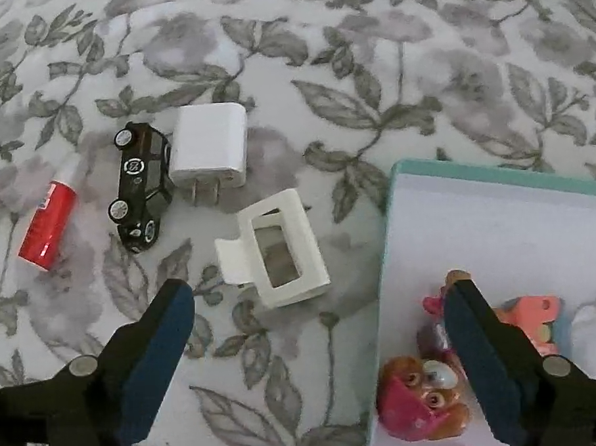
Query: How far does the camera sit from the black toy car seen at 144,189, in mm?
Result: It's 195 millimeters away.
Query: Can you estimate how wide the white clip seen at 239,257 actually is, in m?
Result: roughly 0.047 meters
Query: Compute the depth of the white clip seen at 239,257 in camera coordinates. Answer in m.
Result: 0.188 meters.
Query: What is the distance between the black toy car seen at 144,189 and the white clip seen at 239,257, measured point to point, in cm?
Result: Around 6.1 centimeters.
